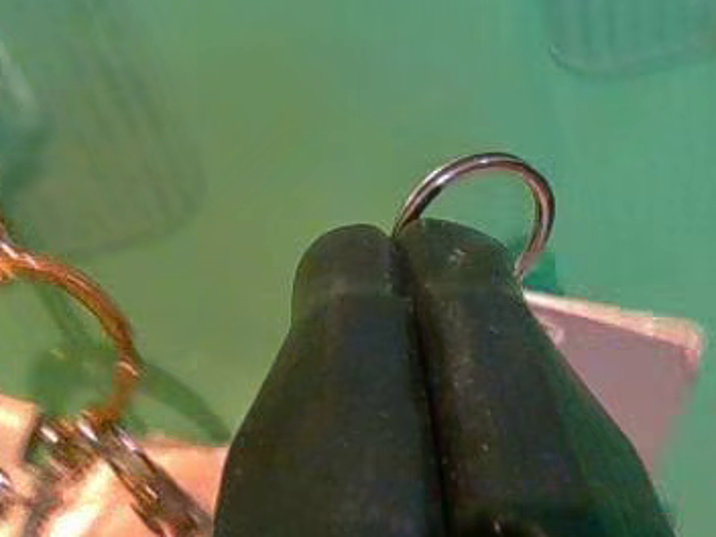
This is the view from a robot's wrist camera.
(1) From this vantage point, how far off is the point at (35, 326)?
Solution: 133 mm, roughly.
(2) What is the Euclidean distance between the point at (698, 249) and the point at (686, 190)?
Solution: The distance is about 12 mm.
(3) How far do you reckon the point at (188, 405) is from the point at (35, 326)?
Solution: ~28 mm
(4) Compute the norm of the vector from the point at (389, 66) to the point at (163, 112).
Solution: Just about 32 mm.
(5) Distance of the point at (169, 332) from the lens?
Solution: 133 mm or so.
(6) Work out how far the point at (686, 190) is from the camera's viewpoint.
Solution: Around 126 mm.
